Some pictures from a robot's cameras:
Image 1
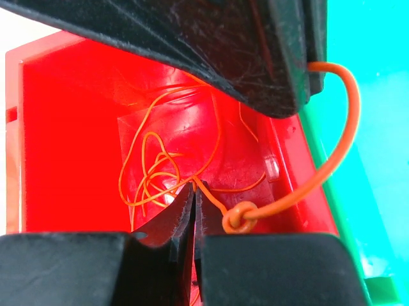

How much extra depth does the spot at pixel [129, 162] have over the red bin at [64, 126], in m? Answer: 0.035
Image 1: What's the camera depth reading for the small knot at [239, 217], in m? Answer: 0.079
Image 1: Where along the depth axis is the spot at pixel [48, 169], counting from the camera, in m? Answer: 0.130
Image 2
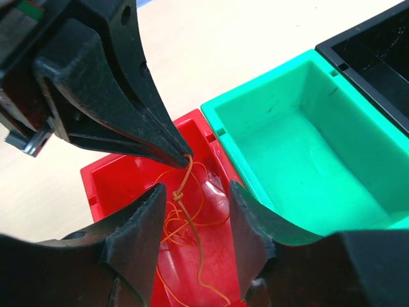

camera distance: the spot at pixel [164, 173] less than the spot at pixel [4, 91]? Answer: No
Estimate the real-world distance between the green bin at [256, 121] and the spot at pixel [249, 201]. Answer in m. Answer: 0.181
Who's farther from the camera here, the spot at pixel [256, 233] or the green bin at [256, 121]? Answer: green bin at [256, 121]
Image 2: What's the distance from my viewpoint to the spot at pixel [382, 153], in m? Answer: 0.205
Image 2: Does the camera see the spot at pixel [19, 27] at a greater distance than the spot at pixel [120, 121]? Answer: No
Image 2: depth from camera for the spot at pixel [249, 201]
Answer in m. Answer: 0.110
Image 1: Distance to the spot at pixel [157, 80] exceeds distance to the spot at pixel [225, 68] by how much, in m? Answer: 0.106
